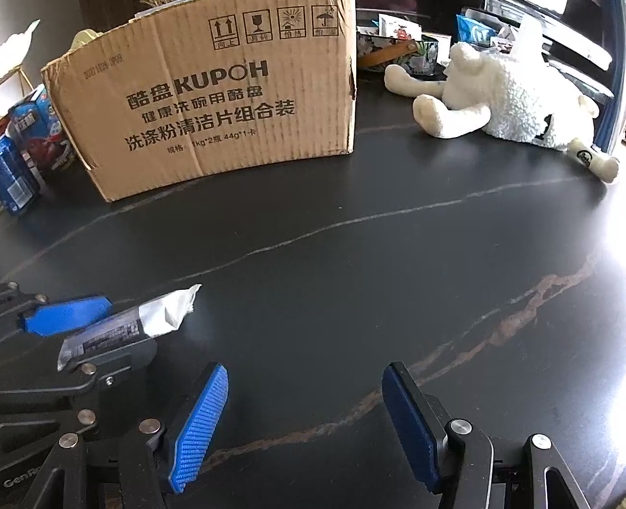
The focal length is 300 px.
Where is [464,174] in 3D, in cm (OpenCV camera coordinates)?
(13.4, -7.3, 23.5)

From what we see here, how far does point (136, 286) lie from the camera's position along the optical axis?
0.174 metres

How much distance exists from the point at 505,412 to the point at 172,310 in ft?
0.605

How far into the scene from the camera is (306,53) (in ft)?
0.563

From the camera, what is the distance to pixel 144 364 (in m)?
0.131

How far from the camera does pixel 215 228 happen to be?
20.3cm

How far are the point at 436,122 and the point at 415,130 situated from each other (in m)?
0.033

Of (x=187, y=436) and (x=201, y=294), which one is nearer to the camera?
(x=187, y=436)

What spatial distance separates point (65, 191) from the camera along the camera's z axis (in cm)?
27.2

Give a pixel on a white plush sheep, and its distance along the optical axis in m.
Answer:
(510,97), 0.238 m

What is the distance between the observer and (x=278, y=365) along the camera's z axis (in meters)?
0.139

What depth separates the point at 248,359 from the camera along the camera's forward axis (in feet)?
0.465

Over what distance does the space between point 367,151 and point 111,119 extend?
0.714 ft

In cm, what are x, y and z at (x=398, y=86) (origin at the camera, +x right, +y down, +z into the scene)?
(11.4, -22.8, 34.5)

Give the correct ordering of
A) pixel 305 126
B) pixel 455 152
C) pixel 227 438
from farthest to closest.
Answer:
pixel 455 152
pixel 305 126
pixel 227 438

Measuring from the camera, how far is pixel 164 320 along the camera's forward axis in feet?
0.466

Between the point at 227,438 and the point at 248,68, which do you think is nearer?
the point at 227,438

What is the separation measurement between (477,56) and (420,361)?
0.330 metres
